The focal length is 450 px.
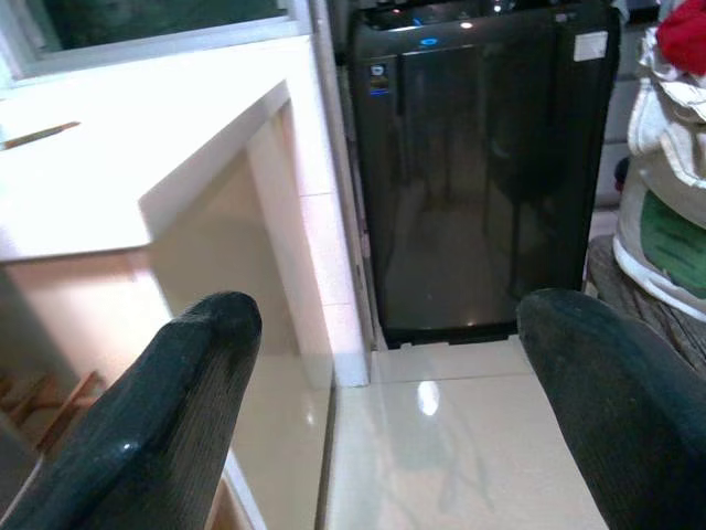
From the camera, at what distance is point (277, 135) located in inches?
28.56

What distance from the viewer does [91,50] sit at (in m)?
0.850

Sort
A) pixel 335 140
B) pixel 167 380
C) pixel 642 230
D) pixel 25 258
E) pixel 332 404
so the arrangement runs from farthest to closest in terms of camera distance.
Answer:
pixel 332 404 → pixel 335 140 → pixel 642 230 → pixel 25 258 → pixel 167 380

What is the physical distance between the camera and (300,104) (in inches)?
30.52

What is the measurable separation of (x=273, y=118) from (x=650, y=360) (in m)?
0.718

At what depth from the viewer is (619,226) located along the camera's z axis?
2.564ft

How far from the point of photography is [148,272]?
341 mm

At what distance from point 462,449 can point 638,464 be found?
0.924 meters

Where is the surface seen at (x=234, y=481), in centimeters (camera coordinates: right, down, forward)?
(-13.0, 23.0, 47.7)

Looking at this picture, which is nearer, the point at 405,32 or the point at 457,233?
the point at 405,32

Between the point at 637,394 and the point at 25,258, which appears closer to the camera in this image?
the point at 637,394

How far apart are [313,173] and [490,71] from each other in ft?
1.342

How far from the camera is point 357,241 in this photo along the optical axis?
1.012 metres

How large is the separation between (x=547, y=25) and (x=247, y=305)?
97.3 centimetres

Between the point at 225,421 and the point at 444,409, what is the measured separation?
38.46 inches

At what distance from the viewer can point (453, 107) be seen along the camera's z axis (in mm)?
918

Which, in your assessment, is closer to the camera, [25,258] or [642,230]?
[25,258]

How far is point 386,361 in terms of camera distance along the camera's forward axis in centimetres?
111.6

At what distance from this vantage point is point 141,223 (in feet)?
1.031

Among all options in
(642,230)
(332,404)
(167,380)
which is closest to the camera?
(167,380)

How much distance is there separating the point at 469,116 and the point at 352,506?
0.800 metres

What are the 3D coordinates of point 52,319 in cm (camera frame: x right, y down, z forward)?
(-25.7, 4.6, 37.8)

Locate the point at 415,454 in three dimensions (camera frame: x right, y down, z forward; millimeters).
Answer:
(119, 383, 911)
